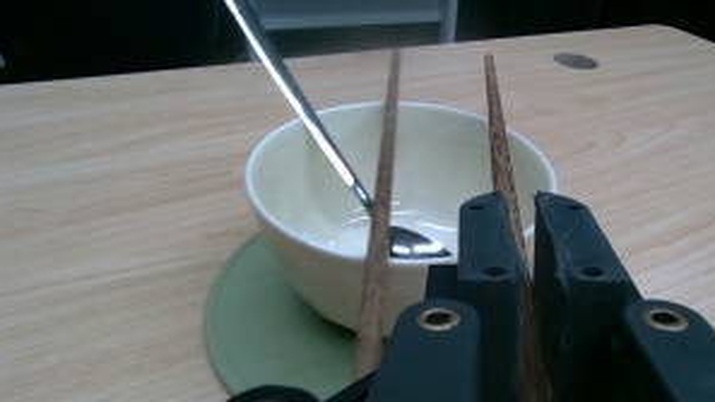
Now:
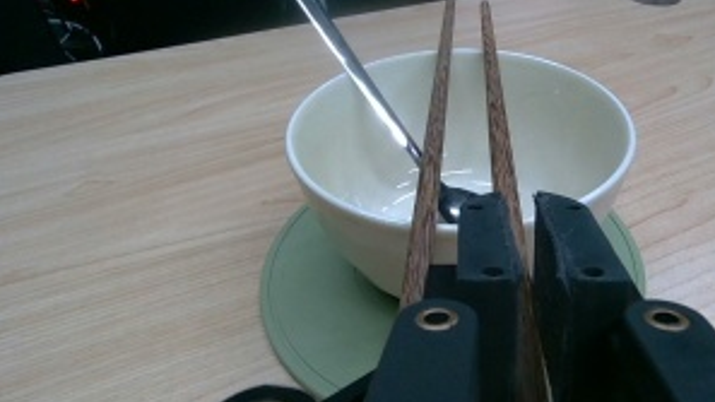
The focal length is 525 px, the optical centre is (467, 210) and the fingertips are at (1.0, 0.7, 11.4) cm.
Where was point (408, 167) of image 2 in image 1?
[353, 207]
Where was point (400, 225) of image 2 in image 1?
[355, 257]
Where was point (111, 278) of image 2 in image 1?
[43, 307]
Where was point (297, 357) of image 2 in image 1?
[242, 383]
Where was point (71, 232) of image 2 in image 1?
out of view
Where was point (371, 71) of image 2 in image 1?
[324, 117]
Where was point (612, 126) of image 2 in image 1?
[537, 176]
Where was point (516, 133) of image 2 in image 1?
[455, 182]
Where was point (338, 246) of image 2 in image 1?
[288, 277]
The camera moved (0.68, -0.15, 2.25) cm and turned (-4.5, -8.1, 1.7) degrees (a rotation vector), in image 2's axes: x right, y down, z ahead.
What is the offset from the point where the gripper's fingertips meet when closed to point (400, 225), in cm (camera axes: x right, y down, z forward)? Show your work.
Same point in image 1: (355, 257)
Lens distortion: small
With the camera's turn undone = (355, 257) rotated by (4.5, 8.1, -1.7) degrees = (432, 217)
Parallax in x = 432 - 400 = 32 px
Pixels from centre = 432 - 467 = -35 px
Depth = (focal length × move right - pixels from centre × move ahead) / parallax = (525 × 0.68 - (-35) × 2.25) / 32 = (357 - (-78.75)) / 32 = 435.75 / 32 = 13.6 cm
Right of the camera = (x - centre x) × depth / focal length = (400 - 467) × 13.6 / 525 = -1.7 cm
Down from the camera = (y - centre y) × depth / focal length = (225 - 210) × 13.6 / 525 = 0.4 cm
From the fingertips = (right, down, depth) - fingertips = (-1.7, 0.4, 13.6) - (1.0, 0.7, 11.4) = (-2.7, -0.3, 2.2) cm
Between the fingers? no
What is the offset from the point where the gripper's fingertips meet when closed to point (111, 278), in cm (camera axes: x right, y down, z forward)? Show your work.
Same point in image 1: (43, 307)
Lens distortion: small
With the camera's turn undone = (43, 307) rotated by (4.5, 8.1, -1.7) degrees = (160, 268)
Parallax in x = 160 - 111 = 49 px
Pixels from centre = 160 - 467 = -307 px
Depth = (focal length × move right - pixels from centre × move ahead) / parallax = (525 × 0.68 - (-307) × 2.25) / 49 = (357 - (-690.75)) / 49 = 1047.75 / 49 = 21.4 cm
Right of the camera ≈ -14.7 cm
Down from the camera ≈ 2.8 cm
From the fingertips = (right, down, depth) - fingertips = (-14.7, 2.8, 21.4) - (1.0, 0.7, 11.4) = (-15.7, 2.1, 10.0) cm
Between the fingers? no
